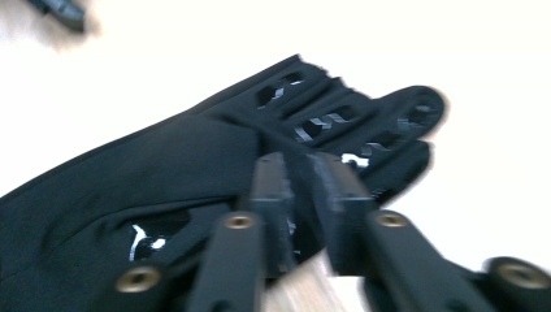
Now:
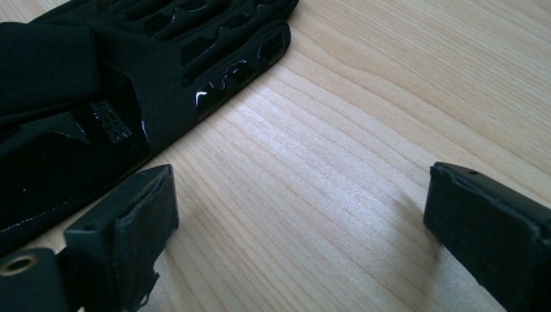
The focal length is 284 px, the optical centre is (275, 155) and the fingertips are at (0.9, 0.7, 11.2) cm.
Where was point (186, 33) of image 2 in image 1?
[332, 142]
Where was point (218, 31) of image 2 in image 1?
[370, 149]
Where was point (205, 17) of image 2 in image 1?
[351, 128]
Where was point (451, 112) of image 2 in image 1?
out of view
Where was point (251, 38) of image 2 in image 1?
[396, 160]
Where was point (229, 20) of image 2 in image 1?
[376, 135]
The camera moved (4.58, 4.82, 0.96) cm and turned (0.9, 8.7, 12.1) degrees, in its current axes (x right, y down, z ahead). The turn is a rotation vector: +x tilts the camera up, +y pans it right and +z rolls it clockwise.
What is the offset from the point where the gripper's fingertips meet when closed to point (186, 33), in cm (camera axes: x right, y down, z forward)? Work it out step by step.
Same point in image 1: (332, 142)
Lens distortion: small
Corrected for the turn = (332, 142) rotated by (-0.9, -8.7, -12.1) degrees = (285, 140)
Disparity in y = 140 - 33 = 107 px
Pixels from centre = 140 - 155 = -15 px
Depth = (focal length * move down - pixels from centre * move ahead) / disparity = (284 * 4.82 - (-15) * 0.96) / 107 = (1368.88 - (-14.4)) / 107 = 1383.28 / 107 = 12.9 cm
Right of the camera = (x - centre x) * depth / focal length = (186 - 275) * 12.9 / 284 = -4.0 cm
Down from the camera = (y - centre y) * depth / focal length = (33 - 155) * 12.9 / 284 = -5.5 cm
Offset = (right, down, depth) - fingertips = (-4.0, -5.5, 12.9) - (0.9, 0.7, 11.2) = (-4.9, -6.2, 1.7) cm
Is that point where the fingertips would close? no
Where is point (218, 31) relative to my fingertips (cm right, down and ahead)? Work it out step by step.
Same point in image 1: (370, 149)
Lens distortion: small
Corrected for the turn = (370, 149) rotated by (-0.9, -8.7, -12.1) degrees = (322, 139)
Disparity in y = 139 - 31 = 108 px
Pixels from centre = 139 - 155 = -16 px
Depth = (focal length * move down - pixels from centre * move ahead) / disparity = (284 * 4.82 - (-16) * 0.96) / 108 = (1368.88 - (-15.36)) / 108 = 1384.24 / 108 = 12.8 cm
Right of the camera = (x - centre x) * depth / focal length = (218 - 275) * 12.8 / 284 = -2.6 cm
Down from the camera = (y - centre y) * depth / focal length = (31 - 155) * 12.8 / 284 = -5.6 cm
Offset = (right, down, depth) - fingertips = (-2.6, -5.6, 12.8) - (0.9, 0.7, 11.2) = (-3.5, -6.3, 1.6) cm
Is that point where the fingertips would close? no
